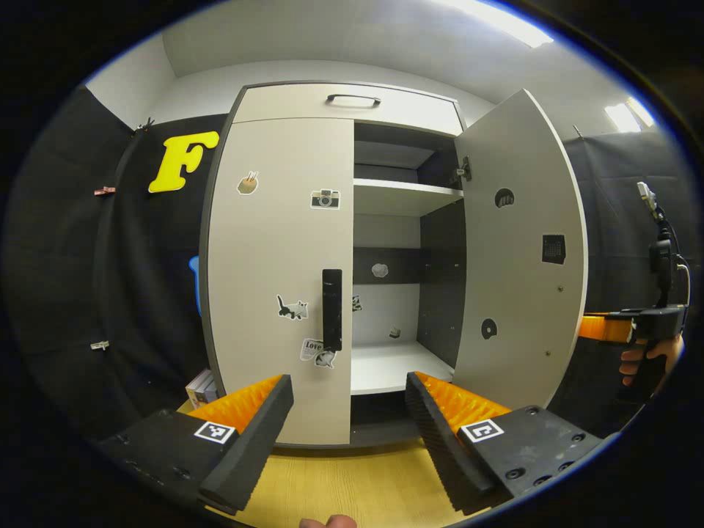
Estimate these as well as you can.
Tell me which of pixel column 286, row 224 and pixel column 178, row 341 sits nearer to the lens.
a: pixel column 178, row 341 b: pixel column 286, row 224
b
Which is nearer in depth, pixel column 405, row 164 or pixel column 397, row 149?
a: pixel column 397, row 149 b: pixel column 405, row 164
a
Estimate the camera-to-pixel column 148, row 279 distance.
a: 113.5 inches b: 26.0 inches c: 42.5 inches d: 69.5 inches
b
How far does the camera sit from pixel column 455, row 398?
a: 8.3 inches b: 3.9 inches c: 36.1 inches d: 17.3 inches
b
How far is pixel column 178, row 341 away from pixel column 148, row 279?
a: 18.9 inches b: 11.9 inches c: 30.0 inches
b
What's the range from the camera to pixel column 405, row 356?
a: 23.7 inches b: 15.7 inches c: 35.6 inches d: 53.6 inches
a
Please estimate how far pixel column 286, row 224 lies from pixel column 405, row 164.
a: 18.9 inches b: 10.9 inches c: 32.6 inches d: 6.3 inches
a
